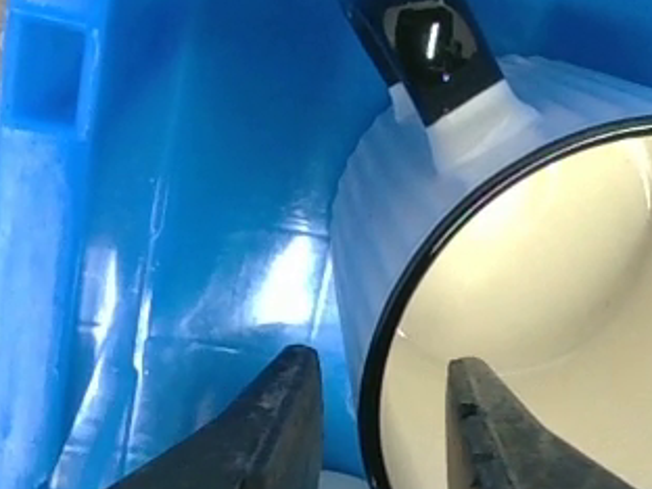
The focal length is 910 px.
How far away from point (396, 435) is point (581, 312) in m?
0.05

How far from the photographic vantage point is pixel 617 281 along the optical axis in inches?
6.65

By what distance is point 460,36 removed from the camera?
121 mm

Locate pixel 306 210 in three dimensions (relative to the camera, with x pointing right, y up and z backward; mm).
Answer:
(-4, 8, -224)

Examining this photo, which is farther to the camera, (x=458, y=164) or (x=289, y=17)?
(x=289, y=17)

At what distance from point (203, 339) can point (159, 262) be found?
23 millimetres

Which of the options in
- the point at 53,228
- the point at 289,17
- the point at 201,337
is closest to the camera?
the point at 53,228

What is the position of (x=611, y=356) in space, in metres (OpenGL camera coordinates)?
(0.055, -0.022, -0.171)

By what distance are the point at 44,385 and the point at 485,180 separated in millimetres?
63

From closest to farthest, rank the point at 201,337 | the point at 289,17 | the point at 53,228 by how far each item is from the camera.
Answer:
the point at 53,228 → the point at 289,17 → the point at 201,337

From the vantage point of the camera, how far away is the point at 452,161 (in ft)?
0.43

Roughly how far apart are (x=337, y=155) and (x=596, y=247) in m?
0.08

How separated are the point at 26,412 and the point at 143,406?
12.4 centimetres

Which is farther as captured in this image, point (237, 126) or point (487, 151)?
point (237, 126)

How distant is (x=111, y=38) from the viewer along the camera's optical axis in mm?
106

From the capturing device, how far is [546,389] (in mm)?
173

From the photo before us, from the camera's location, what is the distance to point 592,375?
0.563 ft

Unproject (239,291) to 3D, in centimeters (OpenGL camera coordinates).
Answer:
(-2.1, -1.2, -23.0)

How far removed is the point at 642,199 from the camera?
163 millimetres

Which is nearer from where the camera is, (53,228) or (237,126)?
(53,228)

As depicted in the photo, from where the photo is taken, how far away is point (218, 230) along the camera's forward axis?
22.5cm

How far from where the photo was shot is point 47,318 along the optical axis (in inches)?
4.46
